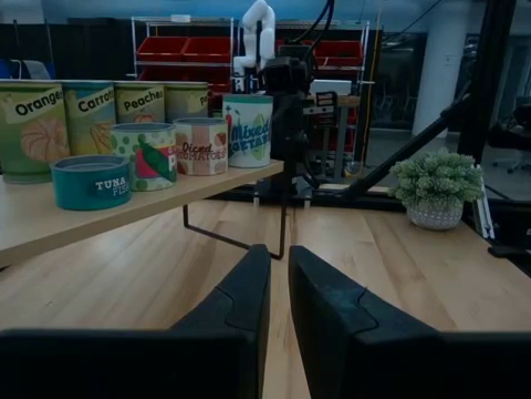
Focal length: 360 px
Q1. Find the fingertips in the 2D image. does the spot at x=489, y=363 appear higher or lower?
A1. Lower.

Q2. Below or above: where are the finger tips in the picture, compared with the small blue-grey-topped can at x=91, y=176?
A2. Below.

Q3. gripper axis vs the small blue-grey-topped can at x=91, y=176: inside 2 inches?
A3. No.

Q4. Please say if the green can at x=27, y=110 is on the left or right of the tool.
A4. Left.

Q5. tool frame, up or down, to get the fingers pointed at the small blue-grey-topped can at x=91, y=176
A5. Down.

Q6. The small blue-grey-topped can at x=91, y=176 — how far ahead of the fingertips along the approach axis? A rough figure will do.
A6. Around 7 inches.

